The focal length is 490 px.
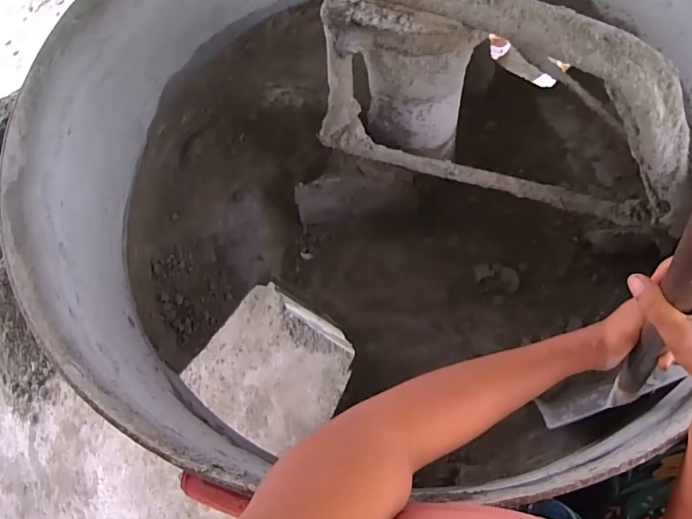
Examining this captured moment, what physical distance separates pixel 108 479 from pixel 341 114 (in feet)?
4.35

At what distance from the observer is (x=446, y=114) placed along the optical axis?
0.82m

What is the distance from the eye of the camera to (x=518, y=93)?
43.24 inches

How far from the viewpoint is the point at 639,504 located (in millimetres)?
399

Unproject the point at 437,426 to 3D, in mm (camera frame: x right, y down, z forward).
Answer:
(71, 137, 380)

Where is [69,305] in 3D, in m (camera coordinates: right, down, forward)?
(-0.402, 0.056, 0.613)

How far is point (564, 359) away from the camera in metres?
0.41

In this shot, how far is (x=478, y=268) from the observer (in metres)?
0.92

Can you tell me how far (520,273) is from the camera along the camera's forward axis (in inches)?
35.46

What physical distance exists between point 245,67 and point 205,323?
677mm

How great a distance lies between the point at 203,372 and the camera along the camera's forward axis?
1465 millimetres

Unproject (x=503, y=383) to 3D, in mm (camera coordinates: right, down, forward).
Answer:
(134, 109, 400)

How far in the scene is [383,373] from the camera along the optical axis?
883mm

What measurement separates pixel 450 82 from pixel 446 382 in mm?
503

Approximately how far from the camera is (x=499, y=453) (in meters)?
0.75
